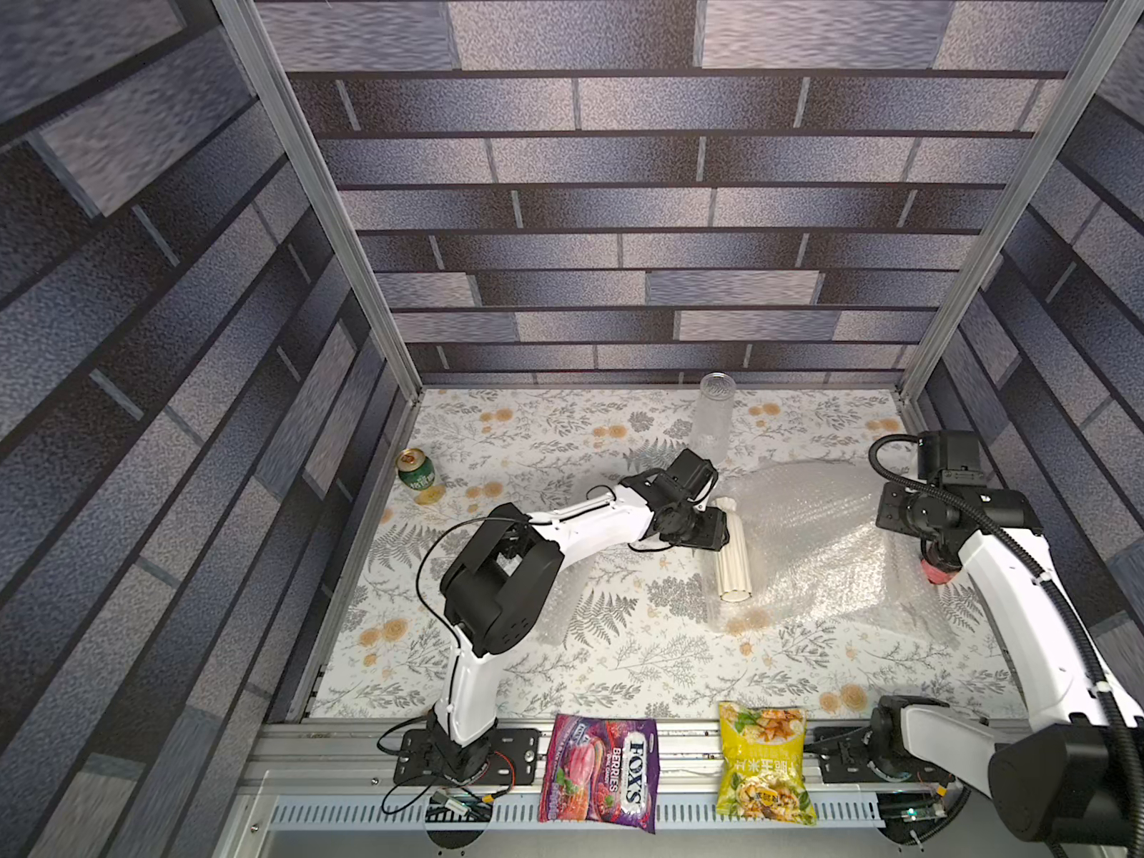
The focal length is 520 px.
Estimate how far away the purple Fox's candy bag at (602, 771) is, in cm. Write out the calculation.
Real size ≈ 16.4 cm
Endpoints: (544, 766), (660, 776)
Size in the image = sqrt((660 - 544)^2 + (776 - 766)^2) = 116 px
Distance from the camera = focal length * real size / size in the image = 520 * 16.4 / 116 = 73.5 cm
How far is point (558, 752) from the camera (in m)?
0.739
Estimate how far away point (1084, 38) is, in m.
0.745
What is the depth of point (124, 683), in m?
0.561
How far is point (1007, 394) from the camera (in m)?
0.946
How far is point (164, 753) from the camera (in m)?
0.616
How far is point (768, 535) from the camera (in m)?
0.955
